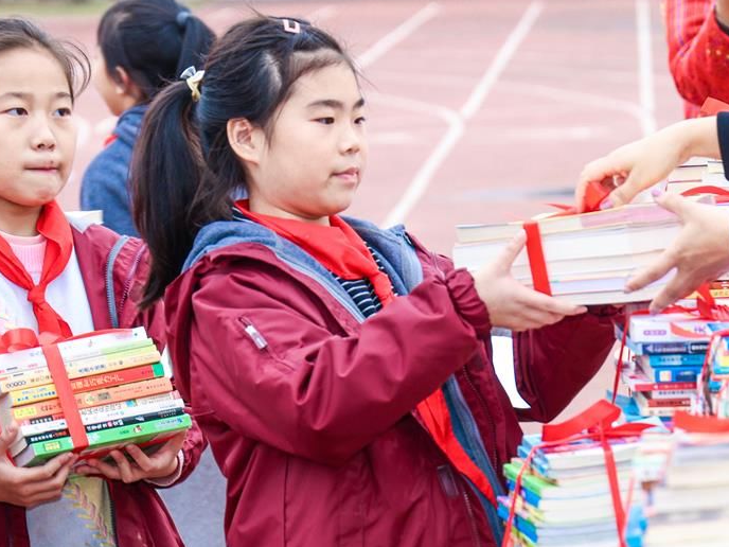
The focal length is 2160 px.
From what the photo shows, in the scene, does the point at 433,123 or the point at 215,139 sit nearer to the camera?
the point at 215,139

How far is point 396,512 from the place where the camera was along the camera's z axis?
3.43 metres

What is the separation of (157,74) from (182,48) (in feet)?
0.37

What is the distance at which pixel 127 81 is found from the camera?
563cm

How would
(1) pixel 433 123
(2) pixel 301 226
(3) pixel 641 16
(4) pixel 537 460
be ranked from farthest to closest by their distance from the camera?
(3) pixel 641 16 > (1) pixel 433 123 > (2) pixel 301 226 > (4) pixel 537 460

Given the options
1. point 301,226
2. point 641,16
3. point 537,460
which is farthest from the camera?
point 641,16

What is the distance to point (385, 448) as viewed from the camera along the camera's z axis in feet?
11.4

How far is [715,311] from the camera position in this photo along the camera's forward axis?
3.44 metres

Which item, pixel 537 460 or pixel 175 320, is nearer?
pixel 537 460

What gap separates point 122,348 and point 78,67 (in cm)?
103

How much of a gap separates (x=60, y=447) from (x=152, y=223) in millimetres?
545

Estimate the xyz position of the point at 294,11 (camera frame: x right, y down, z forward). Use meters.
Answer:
(-0.97, -3.64, 30.12)

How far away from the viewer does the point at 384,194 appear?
14.8 metres

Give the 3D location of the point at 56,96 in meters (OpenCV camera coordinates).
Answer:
(-0.57, -0.33, 4.06)

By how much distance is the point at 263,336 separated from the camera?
3.41 meters

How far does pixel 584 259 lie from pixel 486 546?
611 mm

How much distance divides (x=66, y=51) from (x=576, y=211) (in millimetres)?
1441

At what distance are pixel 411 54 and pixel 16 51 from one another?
20.9 meters

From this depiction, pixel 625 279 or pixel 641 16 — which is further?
pixel 641 16

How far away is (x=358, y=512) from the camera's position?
3423 mm

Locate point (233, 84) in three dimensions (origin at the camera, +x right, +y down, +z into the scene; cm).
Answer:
(-22, -32, 373)

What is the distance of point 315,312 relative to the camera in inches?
137

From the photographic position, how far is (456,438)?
3521mm
